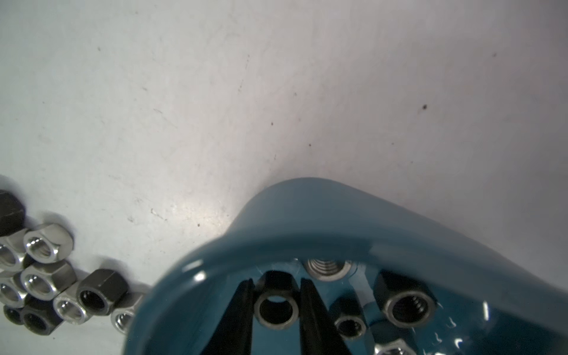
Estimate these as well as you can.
delta to the black nut located at (276, 304) (gripper frame): 0.2 centimeters left; 0.5 centimeters down; 0.3 centimeters back
